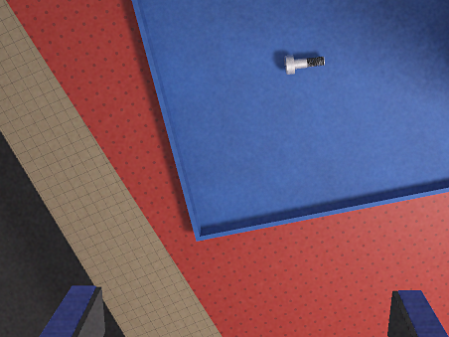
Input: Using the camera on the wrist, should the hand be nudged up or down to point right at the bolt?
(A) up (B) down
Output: A
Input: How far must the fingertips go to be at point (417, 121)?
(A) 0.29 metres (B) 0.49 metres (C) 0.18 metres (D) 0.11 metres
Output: A
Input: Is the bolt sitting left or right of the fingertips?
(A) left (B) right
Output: B
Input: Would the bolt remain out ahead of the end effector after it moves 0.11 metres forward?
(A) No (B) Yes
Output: B
